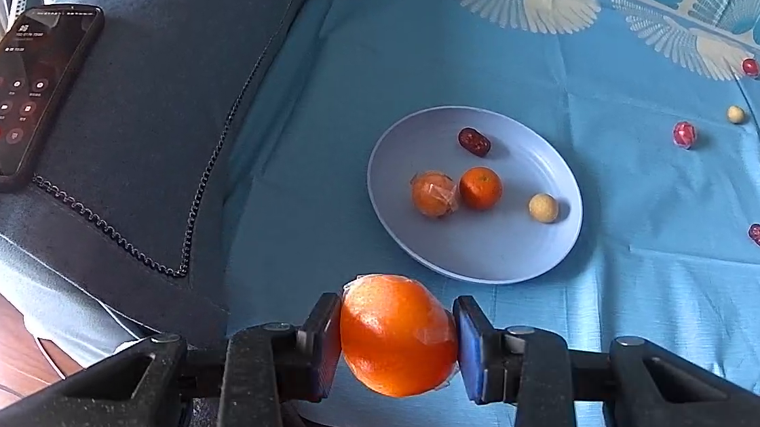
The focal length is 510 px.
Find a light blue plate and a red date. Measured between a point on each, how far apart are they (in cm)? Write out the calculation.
Light blue plate: at (524, 261), depth ≈ 41.0 cm
Red date: at (475, 140), depth ≈ 47.4 cm
Offset in the image plane ≈ 11.0 cm
Depth offset = 47.4 - 41.0 = 6.4 cm
Distance = √(offset in the image plane² + depth offset²) = √(11.0² + 6.4²) = 12.7 cm
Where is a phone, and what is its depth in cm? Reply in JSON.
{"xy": [19, 95], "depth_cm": 24.4}
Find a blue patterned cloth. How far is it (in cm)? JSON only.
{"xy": [653, 207], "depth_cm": 47.3}
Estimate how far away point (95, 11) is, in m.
0.299
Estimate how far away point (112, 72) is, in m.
0.294
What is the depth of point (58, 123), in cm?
25.3
